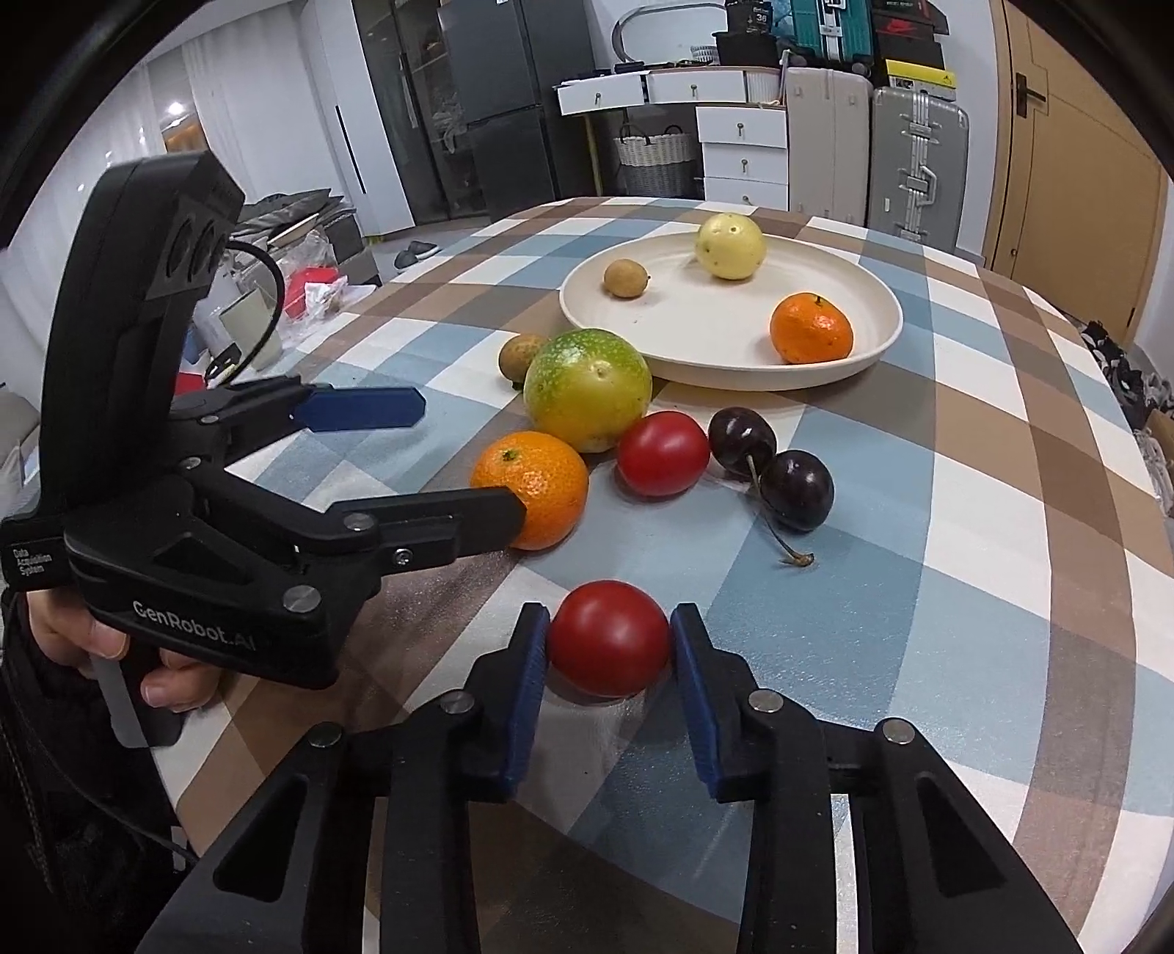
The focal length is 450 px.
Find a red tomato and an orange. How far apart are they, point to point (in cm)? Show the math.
Red tomato: at (609, 630), depth ≈ 11.4 cm
Orange: at (536, 465), depth ≈ 15.5 cm
Offset across the image ≈ 5.3 cm
Depth offset = 15.5 − 11.4 = 4.1 cm
Distance = √(offset across the image² + depth offset²) = √(5.3² + 4.1²) = 6.7 cm
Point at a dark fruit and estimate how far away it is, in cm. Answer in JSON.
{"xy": [739, 432], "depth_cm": 16.7}
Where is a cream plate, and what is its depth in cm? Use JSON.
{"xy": [703, 329], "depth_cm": 25.9}
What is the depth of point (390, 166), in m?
2.341
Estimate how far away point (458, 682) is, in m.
0.142
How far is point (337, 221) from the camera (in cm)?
144.9
